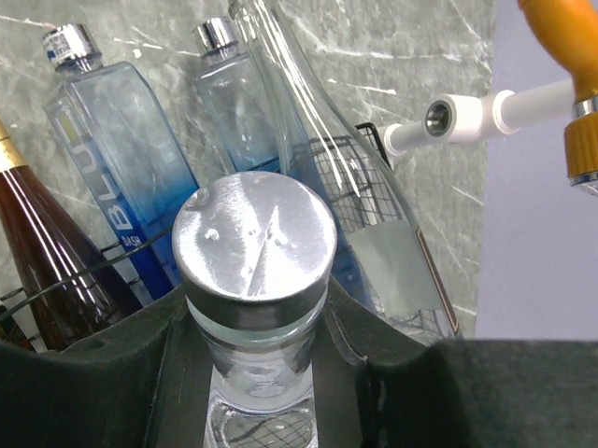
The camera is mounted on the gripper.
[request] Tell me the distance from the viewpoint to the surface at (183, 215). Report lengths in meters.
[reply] 0.080 m
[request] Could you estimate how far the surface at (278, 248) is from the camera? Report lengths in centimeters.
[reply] 7.8 cm
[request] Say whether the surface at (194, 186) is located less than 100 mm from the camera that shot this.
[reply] nope
